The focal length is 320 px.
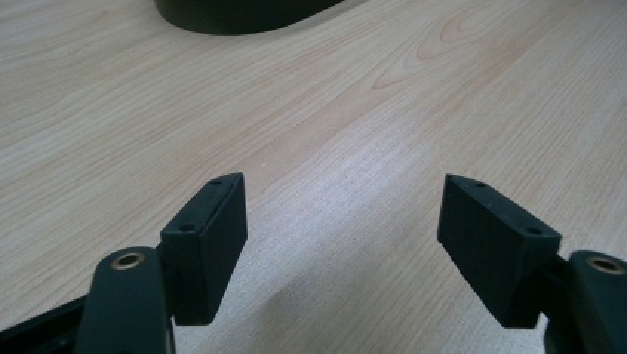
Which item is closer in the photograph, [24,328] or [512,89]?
[24,328]

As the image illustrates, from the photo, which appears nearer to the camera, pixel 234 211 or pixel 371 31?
pixel 234 211

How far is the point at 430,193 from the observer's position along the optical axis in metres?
0.145

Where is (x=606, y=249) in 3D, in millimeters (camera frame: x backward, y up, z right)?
(-127, -29, 116)

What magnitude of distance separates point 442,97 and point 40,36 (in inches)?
11.35

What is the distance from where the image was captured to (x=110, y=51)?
0.730 feet

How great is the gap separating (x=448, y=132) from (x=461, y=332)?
0.099 metres

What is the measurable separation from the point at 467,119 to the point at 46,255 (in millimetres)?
208

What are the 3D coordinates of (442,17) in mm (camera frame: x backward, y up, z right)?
(-246, 123, 99)

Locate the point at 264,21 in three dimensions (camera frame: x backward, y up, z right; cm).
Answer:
(-23.0, 11.2, -3.5)

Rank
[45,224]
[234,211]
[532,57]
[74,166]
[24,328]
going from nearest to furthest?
[24,328], [234,211], [45,224], [74,166], [532,57]

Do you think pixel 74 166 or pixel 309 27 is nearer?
pixel 74 166

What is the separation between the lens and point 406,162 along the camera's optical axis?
0.514 ft

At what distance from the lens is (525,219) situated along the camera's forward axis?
71 millimetres

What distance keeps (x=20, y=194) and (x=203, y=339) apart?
116 millimetres

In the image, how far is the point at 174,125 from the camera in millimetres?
175

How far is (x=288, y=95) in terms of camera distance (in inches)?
7.47

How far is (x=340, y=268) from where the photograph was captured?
0.124 m

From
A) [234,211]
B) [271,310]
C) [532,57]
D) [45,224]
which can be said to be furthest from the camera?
[532,57]

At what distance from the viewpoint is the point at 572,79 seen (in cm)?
19.6

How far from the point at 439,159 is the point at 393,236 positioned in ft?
0.166

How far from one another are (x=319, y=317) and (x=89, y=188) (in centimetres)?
12.1

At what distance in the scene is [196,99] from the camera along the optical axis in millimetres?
188
